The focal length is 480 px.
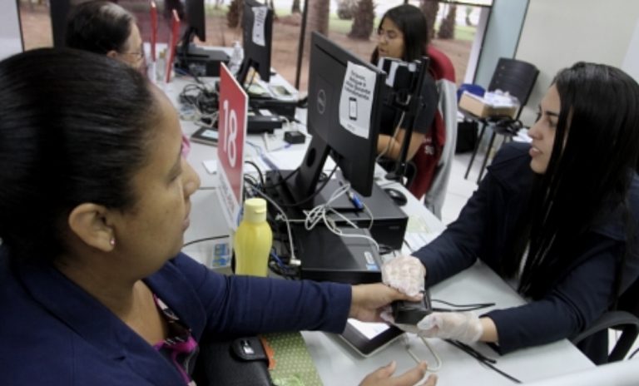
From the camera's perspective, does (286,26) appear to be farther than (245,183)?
Yes

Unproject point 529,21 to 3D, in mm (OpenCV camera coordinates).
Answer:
(1781, -1456, 4066)

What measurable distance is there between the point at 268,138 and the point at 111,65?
149 cm

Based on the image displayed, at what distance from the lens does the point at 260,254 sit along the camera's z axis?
1.03 metres

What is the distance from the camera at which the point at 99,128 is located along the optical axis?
53cm

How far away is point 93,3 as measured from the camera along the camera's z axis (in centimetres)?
166

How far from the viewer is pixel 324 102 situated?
4.47ft

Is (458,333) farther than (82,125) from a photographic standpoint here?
Yes

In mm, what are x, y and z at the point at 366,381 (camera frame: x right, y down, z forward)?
(84, 336, 855)

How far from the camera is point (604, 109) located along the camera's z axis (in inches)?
42.4

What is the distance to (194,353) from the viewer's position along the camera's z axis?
827 millimetres

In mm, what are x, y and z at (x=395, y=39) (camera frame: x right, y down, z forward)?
(336, -677, 2117)

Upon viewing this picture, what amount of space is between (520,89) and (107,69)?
3.96 meters

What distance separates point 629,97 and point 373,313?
0.75m

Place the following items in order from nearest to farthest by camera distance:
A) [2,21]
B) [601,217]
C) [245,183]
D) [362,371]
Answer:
1. [362,371]
2. [601,217]
3. [245,183]
4. [2,21]

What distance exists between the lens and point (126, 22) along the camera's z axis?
1719 mm

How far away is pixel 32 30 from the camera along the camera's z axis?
3.50m

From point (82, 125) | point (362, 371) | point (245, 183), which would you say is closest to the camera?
point (82, 125)

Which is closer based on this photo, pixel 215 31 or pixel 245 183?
pixel 245 183

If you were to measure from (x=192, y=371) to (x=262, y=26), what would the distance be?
5.52 ft

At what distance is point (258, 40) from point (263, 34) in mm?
56

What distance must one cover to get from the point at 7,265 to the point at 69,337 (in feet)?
0.43

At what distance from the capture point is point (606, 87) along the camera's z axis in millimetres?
1080
